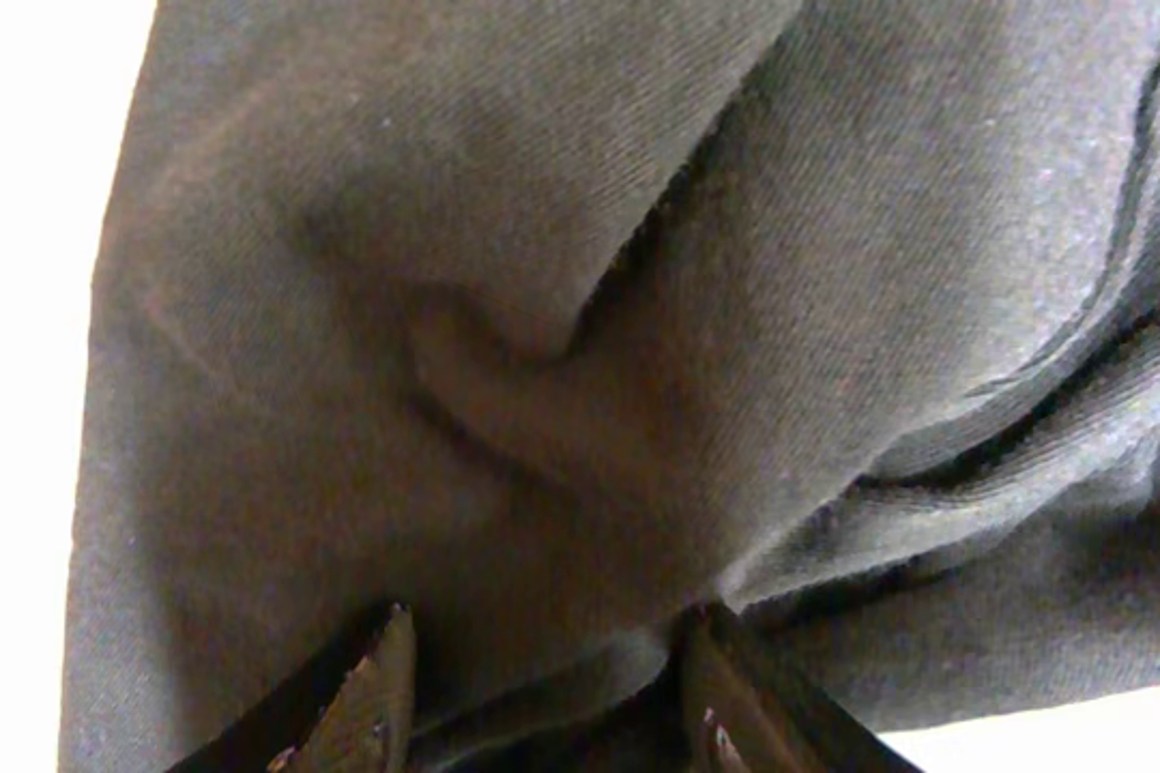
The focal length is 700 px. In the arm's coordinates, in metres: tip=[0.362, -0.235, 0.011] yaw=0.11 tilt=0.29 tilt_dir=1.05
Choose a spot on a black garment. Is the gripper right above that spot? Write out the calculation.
Black garment: at (641, 310)
Spot straight below the gripper: (544, 639)
Gap right in the image ≈ 0.011 m
Gap up in the image ≈ 0.045 m
Image right, in the arm's axes = (cos(yaw), sin(yaw)) = (cos(0.11), sin(0.11)) = (0.994, 0.110)
Image up, in the arm's axes = (-sin(yaw), cos(yaw)) = (-0.110, 0.994)
Move = gap right × image right + gap up × image up = 0.011 × (0.994, 0.110) + 0.045 × (-0.110, 0.994) = (0.006, 0.046) m
New position = tip + move = (0.362, -0.235) + (0.006, 0.046) = (0.368, -0.189) m
Length of the move = √(0.006² + 0.046²) = 0.046 m
Lined up (within 0.02 m)? 0.046 ≥ 0.02, so no
